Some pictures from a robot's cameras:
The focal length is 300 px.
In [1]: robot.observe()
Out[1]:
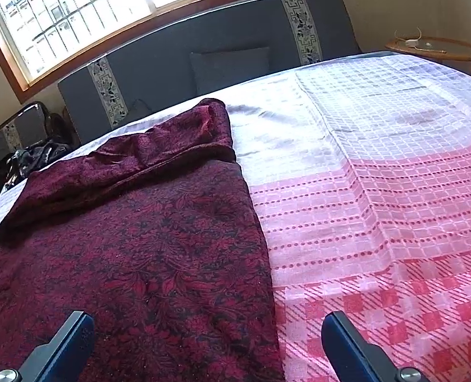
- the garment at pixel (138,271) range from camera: 22.4 cm
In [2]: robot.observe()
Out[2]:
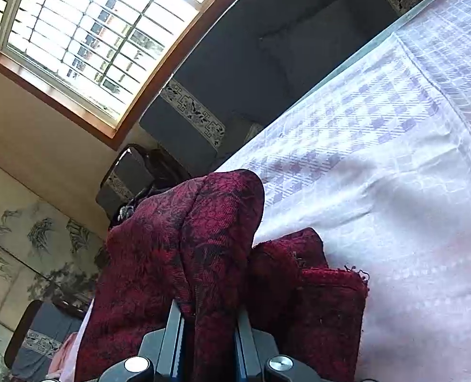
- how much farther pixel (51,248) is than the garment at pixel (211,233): 174.6 cm
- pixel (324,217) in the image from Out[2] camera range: 22.2 cm
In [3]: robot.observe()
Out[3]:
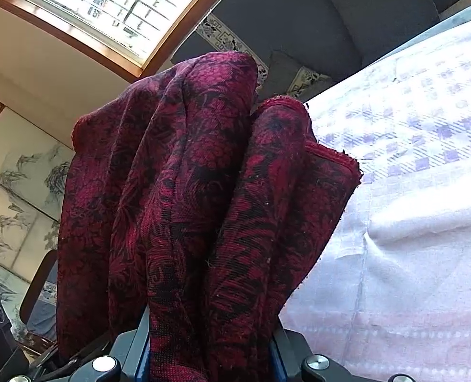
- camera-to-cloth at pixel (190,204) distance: 8.9 cm
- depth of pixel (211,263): 8.7 cm
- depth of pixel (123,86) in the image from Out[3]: 163.2 cm
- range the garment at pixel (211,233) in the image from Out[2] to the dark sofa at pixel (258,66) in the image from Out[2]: 112.0 cm
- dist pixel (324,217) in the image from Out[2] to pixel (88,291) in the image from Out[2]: 219.1 cm
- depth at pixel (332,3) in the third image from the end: 120.5 cm
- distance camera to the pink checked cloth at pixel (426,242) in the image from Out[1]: 19.2 cm
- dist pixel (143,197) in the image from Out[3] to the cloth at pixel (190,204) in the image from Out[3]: 2.8 cm
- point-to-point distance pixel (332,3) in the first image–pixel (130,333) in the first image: 157.3 cm
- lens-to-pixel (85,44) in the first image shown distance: 160.0 cm
